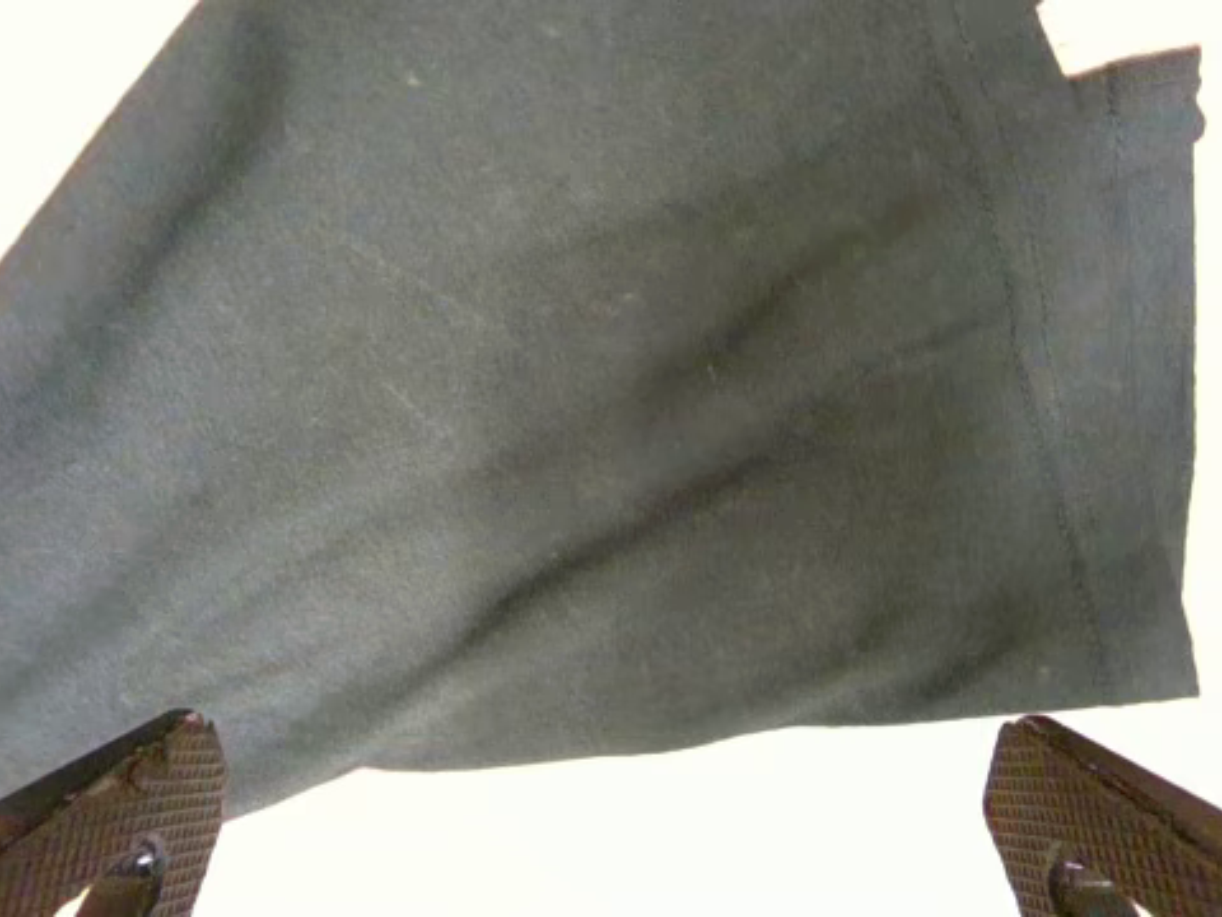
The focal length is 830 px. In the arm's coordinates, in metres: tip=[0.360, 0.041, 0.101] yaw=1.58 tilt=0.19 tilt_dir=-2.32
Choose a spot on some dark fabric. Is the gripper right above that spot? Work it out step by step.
Dark fabric: at (551, 393)
Where the gripper would land: (669, 468)
Offset right in the picture ≈ -0.028 m
Offset up in the picture ≈ 0.017 m
Picture right, in the arm's axes = (cos(yaw), sin(yaw)) = (cos(1.58), sin(1.58)) = (-0.009, 1.000)
Picture up, in the arm's axes = (-sin(yaw), cos(yaw)) = (-1.000, -0.009)
Move = offset right * picture right + offset up * picture up = -0.028 * (-0.009, 1.000) + 0.017 * (-1.000, -0.009) = (-0.017, -0.028) m
New position = tip + move = (0.360, 0.041) + (-0.017, -0.028) = (0.343, 0.013) m
Distance to move = sqrt((-0.017)^2 + (-0.028)^2) = 0.033 m
Lined up (within 0.02 m)? 0.033 >= 0.02, so no
